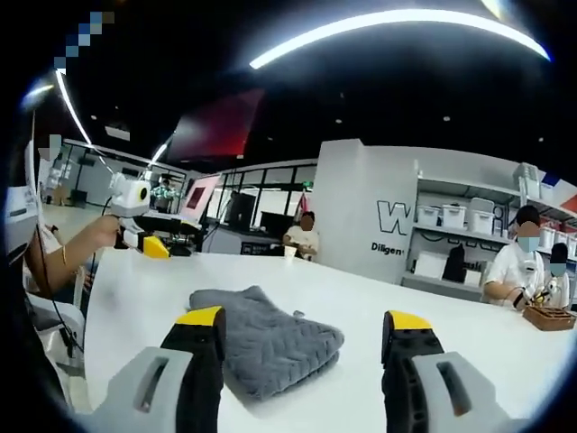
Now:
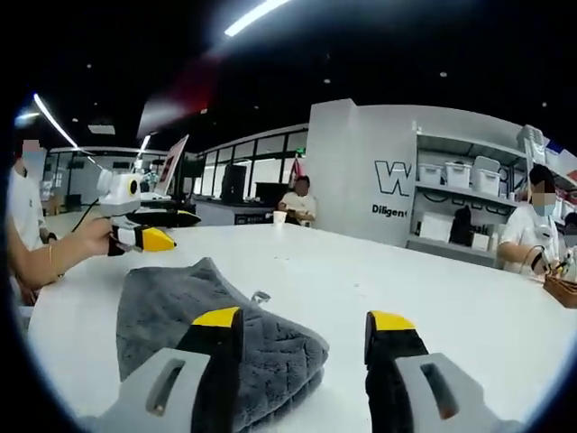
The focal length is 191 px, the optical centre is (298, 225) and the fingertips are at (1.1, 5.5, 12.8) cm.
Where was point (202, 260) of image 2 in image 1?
[251, 287]
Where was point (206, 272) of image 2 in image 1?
[257, 296]
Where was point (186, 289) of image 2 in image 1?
[245, 307]
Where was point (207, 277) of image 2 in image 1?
[259, 299]
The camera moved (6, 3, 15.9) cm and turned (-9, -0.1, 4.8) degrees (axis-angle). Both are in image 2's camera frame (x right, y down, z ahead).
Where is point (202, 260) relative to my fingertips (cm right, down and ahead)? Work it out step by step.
Same point in image 1: (251, 287)
Lens distortion: too large to triangulate
Depth by eye: about 27.1 cm
Right of the camera: about -15.2 cm
Down from the camera: about 5.5 cm
Offset = (right, down, depth) - fingertips = (-15.2, 5.5, 27.1) - (1.1, 5.5, 12.8) = (-16.3, 0.0, 14.3) cm
Between the fingers? no
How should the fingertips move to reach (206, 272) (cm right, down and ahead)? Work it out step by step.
Same point in image 1: (257, 296)
Lens distortion: too large to triangulate
Depth by eye: about 25.2 cm
Right of the camera: about -13.7 cm
Down from the camera: about 7.0 cm
Offset = (right, down, depth) - fingertips = (-13.7, 7.0, 25.2) - (1.1, 5.5, 12.8) = (-14.8, 1.5, 12.4) cm
Between the fingers? no
